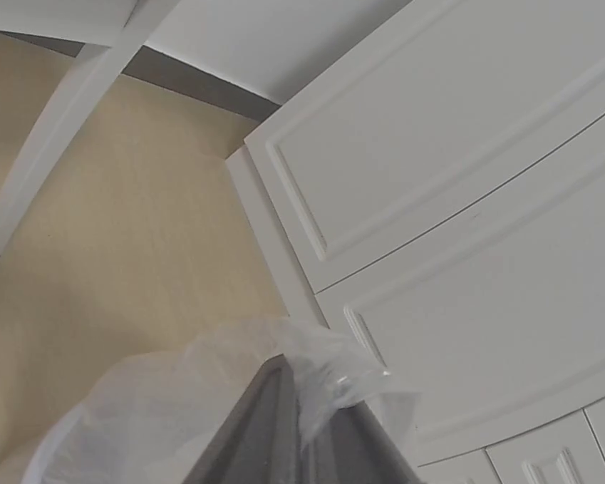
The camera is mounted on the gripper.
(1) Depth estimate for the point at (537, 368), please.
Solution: around 55.1 centimeters
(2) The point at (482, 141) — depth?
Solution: around 58.0 centimeters
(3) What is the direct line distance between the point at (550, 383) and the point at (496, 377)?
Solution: around 9.2 centimeters
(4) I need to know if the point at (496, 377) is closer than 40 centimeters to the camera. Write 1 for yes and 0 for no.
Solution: 0
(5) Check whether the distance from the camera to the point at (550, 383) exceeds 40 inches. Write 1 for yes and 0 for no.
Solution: 0
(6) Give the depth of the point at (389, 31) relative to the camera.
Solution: around 65.0 centimeters
